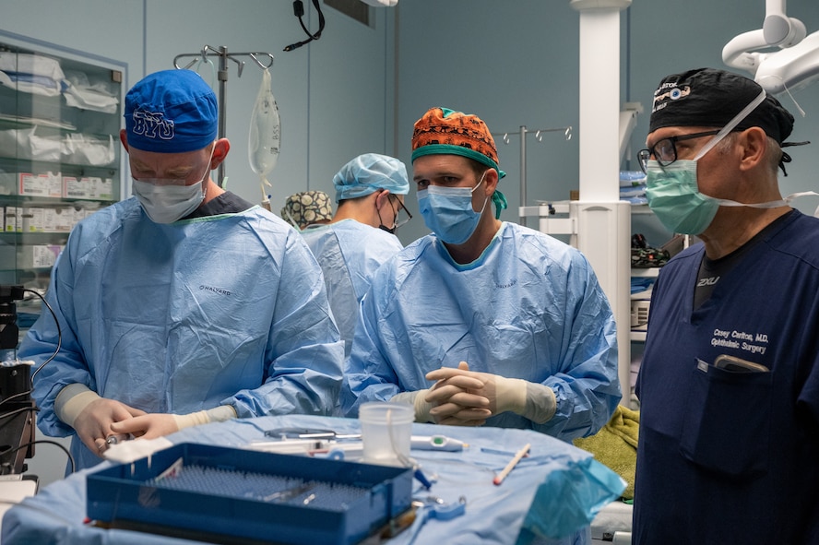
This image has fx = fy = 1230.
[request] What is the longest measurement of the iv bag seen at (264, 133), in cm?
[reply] The true length of the iv bag seen at (264, 133), not its pixel size, is 34 centimetres.
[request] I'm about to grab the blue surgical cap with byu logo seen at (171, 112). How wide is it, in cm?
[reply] Side to side, the width of the blue surgical cap with byu logo seen at (171, 112) is about 16 centimetres.
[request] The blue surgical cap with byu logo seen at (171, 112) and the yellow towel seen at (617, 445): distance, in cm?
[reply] Measured point to point, the blue surgical cap with byu logo seen at (171, 112) and the yellow towel seen at (617, 445) are 191 centimetres apart.
